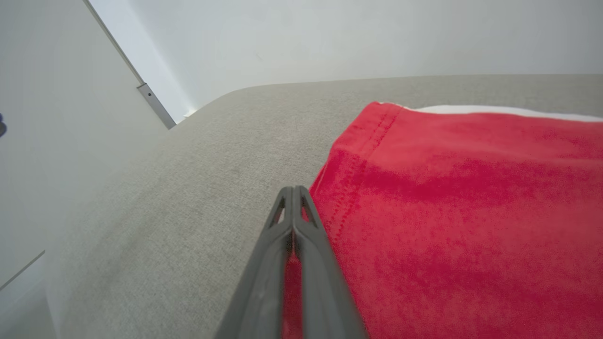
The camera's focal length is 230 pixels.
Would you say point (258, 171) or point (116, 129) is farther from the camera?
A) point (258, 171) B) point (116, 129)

B) point (116, 129)

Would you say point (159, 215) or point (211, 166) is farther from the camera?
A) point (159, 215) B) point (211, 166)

B) point (211, 166)

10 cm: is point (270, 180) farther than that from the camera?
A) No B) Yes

B) Yes

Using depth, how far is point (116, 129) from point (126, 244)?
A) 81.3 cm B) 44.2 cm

A) 81.3 cm

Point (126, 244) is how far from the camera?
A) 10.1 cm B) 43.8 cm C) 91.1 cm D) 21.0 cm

D) 21.0 cm

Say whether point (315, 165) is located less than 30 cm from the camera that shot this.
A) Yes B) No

A) Yes

